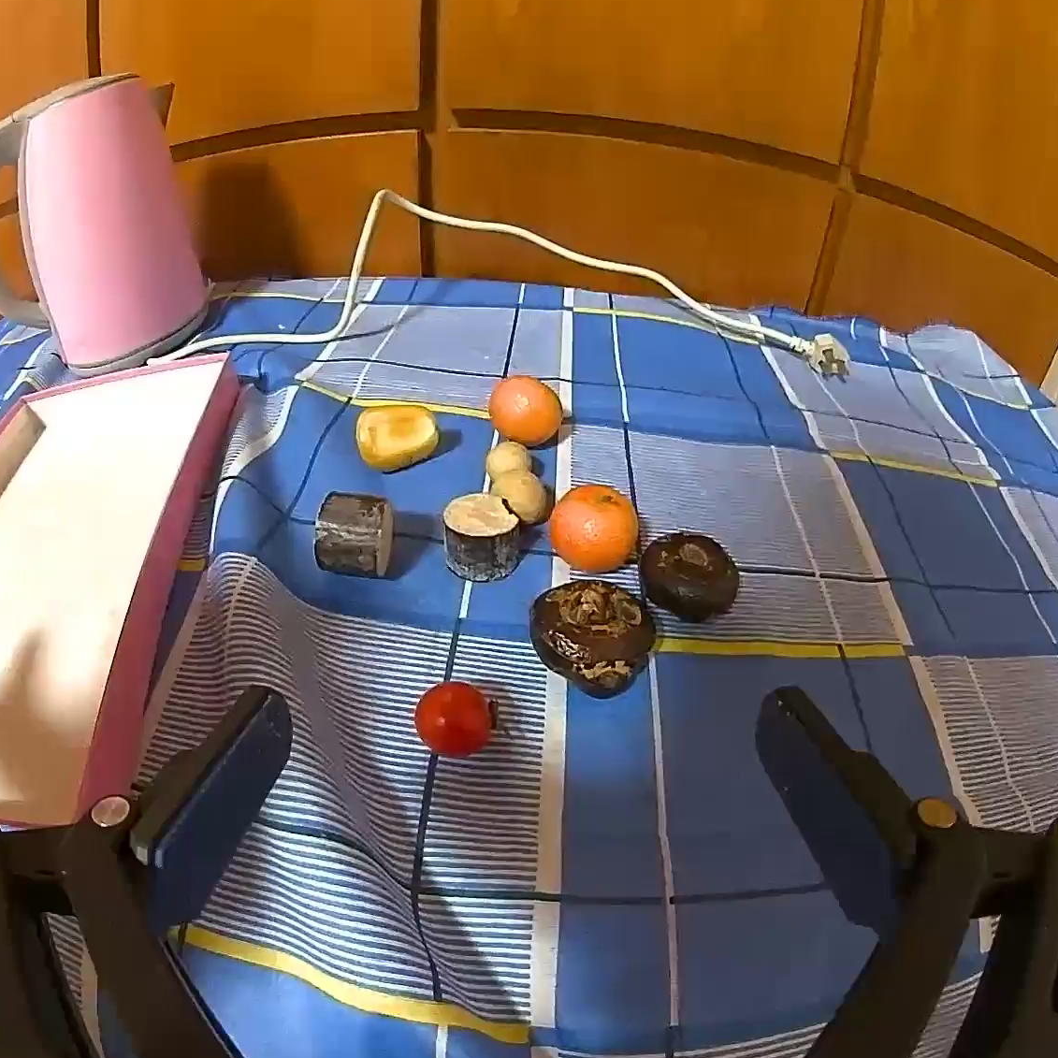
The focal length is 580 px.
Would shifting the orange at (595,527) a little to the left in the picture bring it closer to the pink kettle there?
yes
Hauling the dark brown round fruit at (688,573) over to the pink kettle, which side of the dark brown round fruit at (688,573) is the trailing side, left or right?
right
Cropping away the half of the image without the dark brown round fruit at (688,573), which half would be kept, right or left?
right
